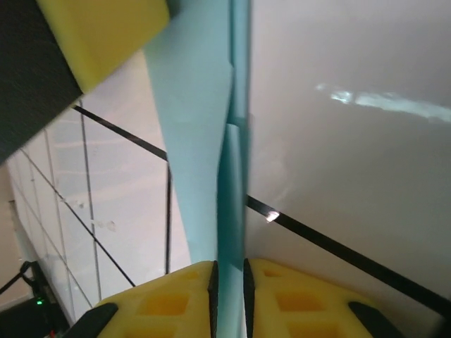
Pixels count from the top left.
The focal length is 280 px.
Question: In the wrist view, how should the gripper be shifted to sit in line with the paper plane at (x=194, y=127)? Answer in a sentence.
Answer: Go 1.4 centimeters to the left and 4.1 centimeters up.

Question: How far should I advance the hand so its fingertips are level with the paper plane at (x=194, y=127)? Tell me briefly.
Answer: 3.1 centimeters along the approach axis.

